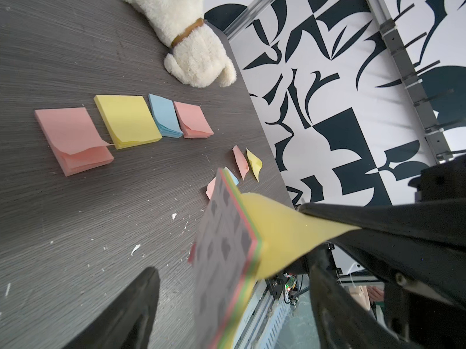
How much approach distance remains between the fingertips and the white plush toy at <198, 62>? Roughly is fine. Approximately 39 centimeters
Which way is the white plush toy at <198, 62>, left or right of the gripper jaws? Left
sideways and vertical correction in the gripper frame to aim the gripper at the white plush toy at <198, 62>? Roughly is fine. Left 6 centimeters, up 9 centimeters
